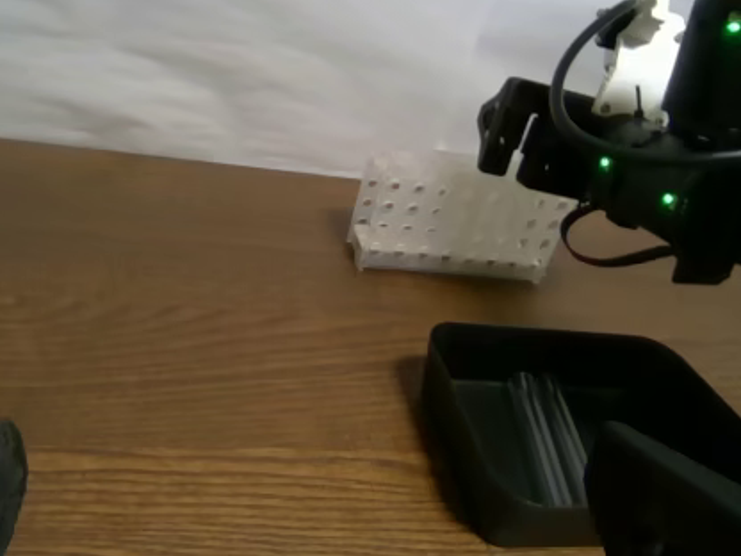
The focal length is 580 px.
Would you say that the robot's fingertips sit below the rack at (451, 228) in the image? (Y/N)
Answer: Y
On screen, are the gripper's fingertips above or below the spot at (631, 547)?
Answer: above
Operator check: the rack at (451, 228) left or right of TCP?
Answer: right
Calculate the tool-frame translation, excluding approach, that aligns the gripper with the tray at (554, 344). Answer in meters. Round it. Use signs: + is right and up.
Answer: [0.15, -0.16]
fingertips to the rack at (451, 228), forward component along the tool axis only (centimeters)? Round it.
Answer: 39
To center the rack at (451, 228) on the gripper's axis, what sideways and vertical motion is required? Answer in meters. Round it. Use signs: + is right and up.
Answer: [0.11, -0.14]
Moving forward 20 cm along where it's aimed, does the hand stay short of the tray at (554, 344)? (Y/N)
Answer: Y
